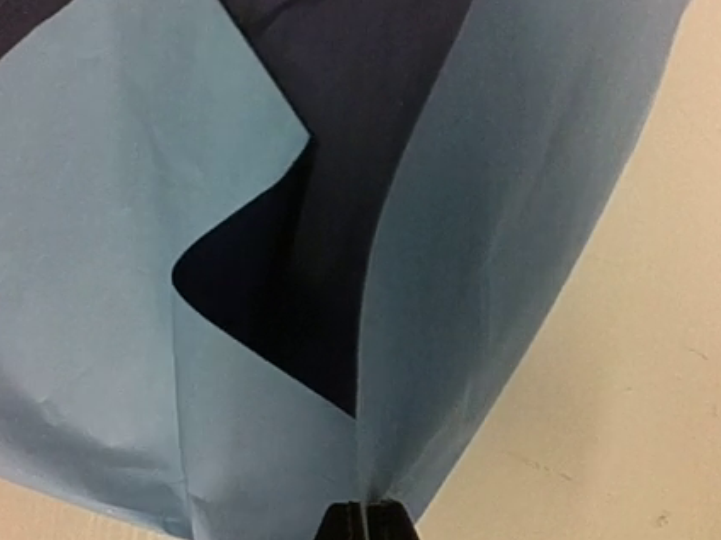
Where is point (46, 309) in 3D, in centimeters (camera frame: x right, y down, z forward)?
(-12.3, 1.7, 20.9)

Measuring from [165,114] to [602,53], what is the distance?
0.177 metres

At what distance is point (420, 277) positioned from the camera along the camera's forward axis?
19.9 cm

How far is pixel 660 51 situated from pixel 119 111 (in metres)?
0.228

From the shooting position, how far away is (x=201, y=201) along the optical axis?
212mm

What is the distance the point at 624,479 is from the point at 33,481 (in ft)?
0.730

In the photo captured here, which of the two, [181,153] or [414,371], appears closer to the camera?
[414,371]

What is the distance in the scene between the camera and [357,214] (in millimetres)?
208

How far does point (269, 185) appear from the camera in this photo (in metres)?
0.211

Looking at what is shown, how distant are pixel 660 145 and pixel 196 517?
0.223 meters

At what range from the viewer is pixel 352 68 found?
0.714ft

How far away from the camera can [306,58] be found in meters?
0.219

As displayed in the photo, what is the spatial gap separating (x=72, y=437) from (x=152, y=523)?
45mm

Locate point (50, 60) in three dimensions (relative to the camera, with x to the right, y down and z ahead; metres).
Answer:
(-0.141, -0.093, 0.228)

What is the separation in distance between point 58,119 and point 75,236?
0.179 feet

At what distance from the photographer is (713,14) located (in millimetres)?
215

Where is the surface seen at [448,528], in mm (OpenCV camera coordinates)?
(30, 90, 188)

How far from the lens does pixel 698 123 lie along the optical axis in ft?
0.679

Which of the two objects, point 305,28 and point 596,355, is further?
point 305,28

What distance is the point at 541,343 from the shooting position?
7.76 inches

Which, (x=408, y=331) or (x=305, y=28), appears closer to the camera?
(x=408, y=331)
